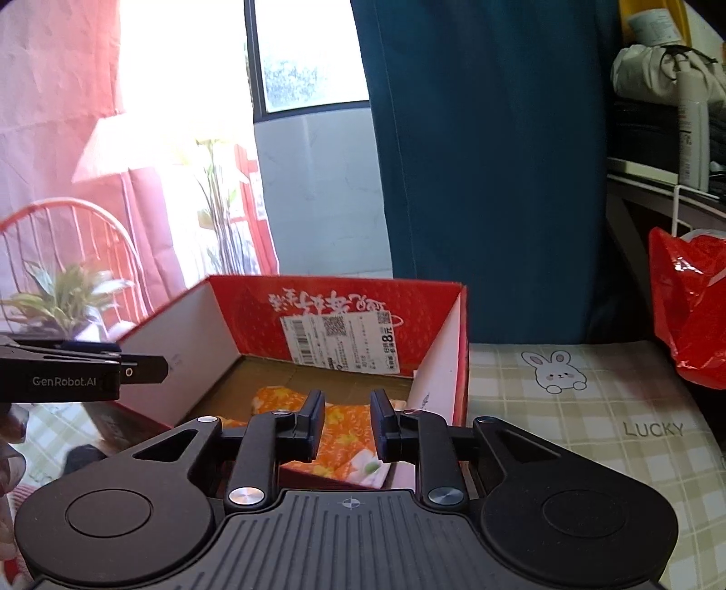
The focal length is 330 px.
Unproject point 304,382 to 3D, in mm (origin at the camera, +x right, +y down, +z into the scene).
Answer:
(-49, 75, 383)

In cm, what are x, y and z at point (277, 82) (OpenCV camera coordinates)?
(-42.2, -140.9, 165.6)

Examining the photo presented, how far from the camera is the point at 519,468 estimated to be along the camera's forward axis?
6.1cm

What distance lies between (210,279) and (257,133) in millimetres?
1723

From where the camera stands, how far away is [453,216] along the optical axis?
38.2cm

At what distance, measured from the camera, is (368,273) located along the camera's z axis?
209.6 centimetres

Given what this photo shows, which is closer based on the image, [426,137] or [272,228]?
[426,137]

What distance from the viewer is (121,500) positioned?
0.05 metres

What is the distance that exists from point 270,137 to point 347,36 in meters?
0.81

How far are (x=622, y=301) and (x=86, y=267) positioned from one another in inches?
38.90

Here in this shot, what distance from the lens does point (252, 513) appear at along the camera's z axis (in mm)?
52

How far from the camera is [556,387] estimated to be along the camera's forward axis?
1.100 feet

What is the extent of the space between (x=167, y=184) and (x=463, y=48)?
2.115 ft

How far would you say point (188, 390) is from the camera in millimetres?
348

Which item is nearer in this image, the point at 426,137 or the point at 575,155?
the point at 575,155

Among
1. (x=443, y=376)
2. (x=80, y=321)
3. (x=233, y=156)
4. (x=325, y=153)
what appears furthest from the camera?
(x=325, y=153)

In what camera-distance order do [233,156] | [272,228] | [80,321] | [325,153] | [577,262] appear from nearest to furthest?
[577,262], [80,321], [233,156], [325,153], [272,228]

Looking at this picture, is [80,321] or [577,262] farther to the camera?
[80,321]

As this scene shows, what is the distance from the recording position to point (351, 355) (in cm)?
37.3

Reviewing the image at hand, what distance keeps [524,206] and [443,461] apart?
35.8 cm

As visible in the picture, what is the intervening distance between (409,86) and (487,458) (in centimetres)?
39.1

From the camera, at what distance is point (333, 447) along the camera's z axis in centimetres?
28.1

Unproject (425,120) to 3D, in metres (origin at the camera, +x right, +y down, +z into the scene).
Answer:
(0.089, -0.225, 0.336)
